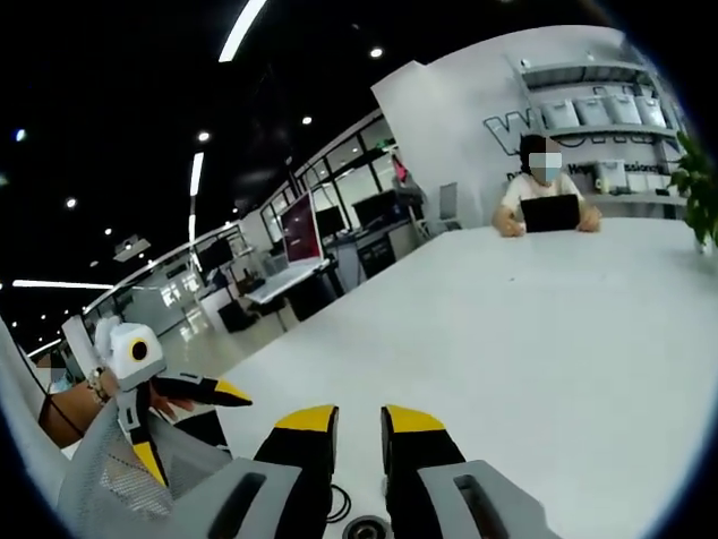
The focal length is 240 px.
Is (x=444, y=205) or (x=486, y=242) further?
(x=444, y=205)

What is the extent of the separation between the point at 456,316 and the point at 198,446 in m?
0.485

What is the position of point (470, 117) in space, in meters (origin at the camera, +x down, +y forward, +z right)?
(-1.574, 1.889, 1.116)

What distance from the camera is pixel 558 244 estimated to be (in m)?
0.527

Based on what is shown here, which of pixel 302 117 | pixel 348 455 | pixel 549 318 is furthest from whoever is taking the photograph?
pixel 302 117

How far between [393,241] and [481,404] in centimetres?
229.8

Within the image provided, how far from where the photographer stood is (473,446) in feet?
0.542

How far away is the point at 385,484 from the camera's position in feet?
0.520

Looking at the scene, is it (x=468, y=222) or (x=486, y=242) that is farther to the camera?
(x=468, y=222)

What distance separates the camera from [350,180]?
397.6cm

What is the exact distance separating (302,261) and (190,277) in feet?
14.992

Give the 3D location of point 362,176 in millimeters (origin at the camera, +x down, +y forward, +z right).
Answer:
(-1567, 3808, 64)

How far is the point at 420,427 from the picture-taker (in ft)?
0.251

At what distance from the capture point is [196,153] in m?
2.269

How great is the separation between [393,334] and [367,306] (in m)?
0.185

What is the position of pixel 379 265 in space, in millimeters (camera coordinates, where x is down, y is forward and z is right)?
(-39, 2378, 207)

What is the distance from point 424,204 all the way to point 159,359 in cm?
264.5

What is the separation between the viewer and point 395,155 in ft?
8.291

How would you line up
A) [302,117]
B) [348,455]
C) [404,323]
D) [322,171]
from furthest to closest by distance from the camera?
[322,171] → [302,117] → [404,323] → [348,455]

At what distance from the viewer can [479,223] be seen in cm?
225.7

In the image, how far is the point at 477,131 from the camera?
1.924m

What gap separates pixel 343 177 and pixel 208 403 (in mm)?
4204

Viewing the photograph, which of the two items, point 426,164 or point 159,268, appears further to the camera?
point 159,268
